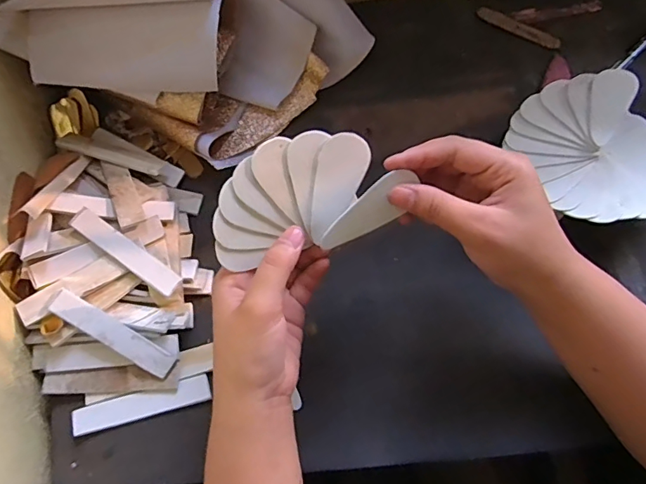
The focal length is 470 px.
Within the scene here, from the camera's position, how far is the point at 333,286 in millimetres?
400

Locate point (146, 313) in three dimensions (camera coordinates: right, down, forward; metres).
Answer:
(-0.144, 0.058, 0.377)

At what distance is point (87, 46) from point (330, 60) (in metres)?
0.217

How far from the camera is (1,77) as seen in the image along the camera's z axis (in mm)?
390

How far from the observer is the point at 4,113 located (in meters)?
0.386

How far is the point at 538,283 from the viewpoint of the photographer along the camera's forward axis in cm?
29.1

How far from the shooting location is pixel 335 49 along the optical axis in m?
0.458

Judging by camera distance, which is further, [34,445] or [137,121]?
[137,121]

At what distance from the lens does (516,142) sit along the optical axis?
408mm

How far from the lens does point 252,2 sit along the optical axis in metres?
0.437

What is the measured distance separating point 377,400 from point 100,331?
0.224 metres

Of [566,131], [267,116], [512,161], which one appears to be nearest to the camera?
[512,161]

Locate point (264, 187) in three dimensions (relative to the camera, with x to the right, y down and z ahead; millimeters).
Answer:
(-36, -34, 289)

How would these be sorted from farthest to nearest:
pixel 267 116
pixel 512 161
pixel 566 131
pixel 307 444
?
pixel 267 116
pixel 566 131
pixel 307 444
pixel 512 161

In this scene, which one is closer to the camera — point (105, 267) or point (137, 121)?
point (105, 267)

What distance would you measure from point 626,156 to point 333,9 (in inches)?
11.30

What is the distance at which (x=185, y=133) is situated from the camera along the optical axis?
0.426 metres

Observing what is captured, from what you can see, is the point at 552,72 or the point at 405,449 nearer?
the point at 405,449

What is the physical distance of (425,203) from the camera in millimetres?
280

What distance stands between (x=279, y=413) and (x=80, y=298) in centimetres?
18.9

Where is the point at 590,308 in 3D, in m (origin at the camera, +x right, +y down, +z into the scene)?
(0.161, 0.040, 0.294)

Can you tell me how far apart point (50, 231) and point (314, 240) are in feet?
0.756

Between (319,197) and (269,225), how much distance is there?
1.43 inches
